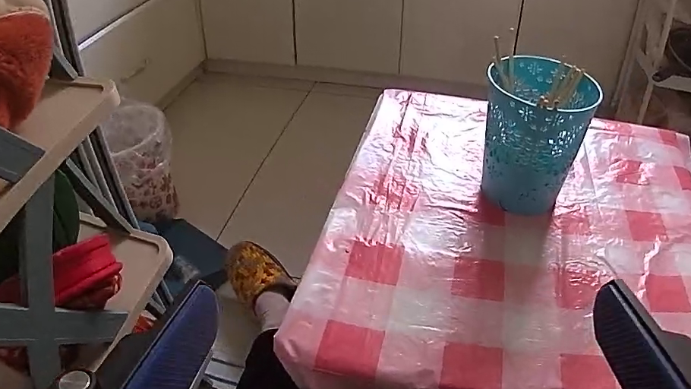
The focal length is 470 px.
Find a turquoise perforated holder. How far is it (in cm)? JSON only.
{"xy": [534, 136], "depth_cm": 48.5}
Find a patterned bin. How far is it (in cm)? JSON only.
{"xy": [145, 161], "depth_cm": 93.3}
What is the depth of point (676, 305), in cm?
43.9
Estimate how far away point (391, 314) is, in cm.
43.0
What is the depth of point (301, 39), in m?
1.560
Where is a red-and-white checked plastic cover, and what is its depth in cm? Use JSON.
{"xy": [483, 305], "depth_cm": 44.6}
